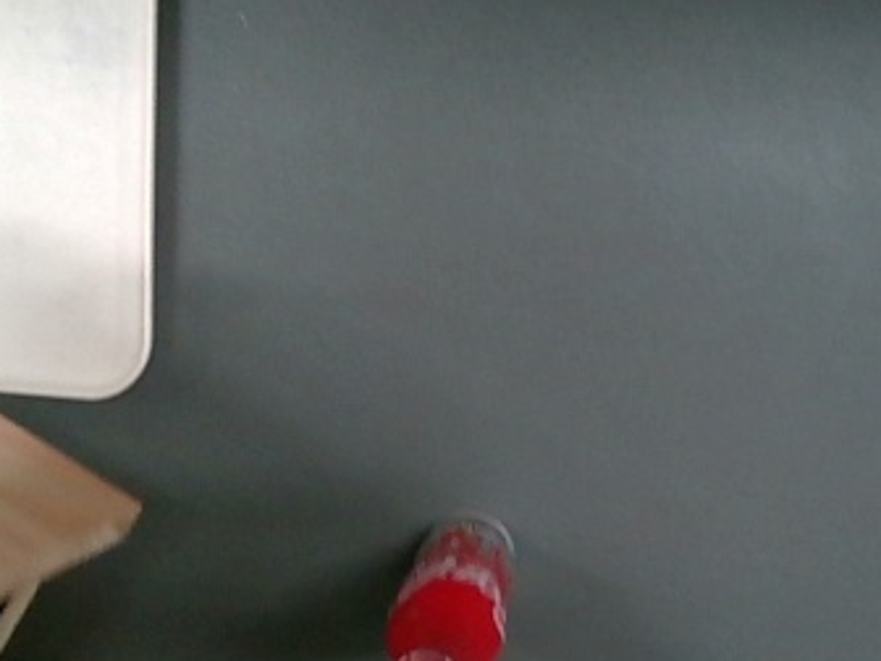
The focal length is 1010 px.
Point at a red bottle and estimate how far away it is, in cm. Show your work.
Pixel: (444, 636)
Endpoints: (388, 621), (505, 638)
Size in pixels = sqrt((505 - 388)**2 + (638 - 621)**2) = 118 px
Physical size ~ 5.3 cm
Depth = focal length * physical size / size in pixels = 1010 * 5.3 / 118 = 45.4 cm
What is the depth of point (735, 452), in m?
0.548
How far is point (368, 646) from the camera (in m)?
0.575
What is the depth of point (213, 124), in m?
0.529
